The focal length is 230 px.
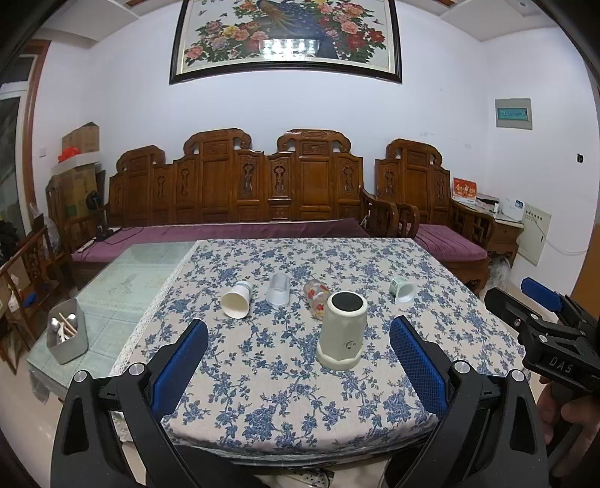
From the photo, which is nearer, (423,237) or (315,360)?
(315,360)

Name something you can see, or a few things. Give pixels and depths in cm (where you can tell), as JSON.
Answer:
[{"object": "upturned cup", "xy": [342, 330], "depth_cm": 35.6}, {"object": "tablecloth", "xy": [300, 394], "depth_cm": 34.2}, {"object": "paper cup", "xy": [235, 300], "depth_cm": 51.1}, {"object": "patterned glass", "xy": [317, 297]}]

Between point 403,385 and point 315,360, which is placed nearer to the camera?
point 403,385

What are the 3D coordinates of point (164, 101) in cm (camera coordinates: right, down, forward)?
(-107.4, -121.9, 128.6)

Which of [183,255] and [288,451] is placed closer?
[288,451]

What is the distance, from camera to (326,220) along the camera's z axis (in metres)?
1.595

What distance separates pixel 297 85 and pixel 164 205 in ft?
4.432

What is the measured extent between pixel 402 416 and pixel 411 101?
198.3cm

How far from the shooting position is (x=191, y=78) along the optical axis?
122.8 cm

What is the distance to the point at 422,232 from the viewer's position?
137.1 cm

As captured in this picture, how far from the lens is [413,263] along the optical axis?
31.21 inches

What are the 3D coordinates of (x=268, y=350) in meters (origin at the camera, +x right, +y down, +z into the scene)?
(-0.064, 0.194, 0.438)

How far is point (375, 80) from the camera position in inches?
51.81

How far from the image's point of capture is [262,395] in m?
0.340

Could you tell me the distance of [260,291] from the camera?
2.053ft

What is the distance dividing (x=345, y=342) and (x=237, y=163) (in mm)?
1484

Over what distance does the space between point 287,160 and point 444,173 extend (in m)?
1.285

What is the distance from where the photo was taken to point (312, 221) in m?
1.571
